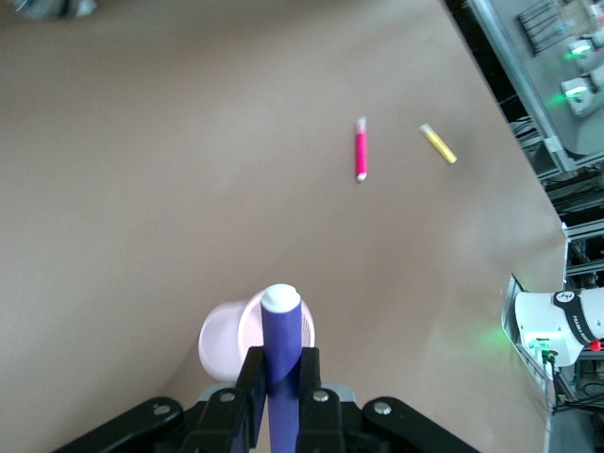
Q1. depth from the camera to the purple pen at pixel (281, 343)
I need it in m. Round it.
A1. About 0.14m.

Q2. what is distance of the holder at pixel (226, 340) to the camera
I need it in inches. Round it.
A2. Approximately 15in.

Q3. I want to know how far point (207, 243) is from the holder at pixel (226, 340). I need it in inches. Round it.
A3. Somewhere around 4in.

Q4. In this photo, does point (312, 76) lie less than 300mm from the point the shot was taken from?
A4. Nope

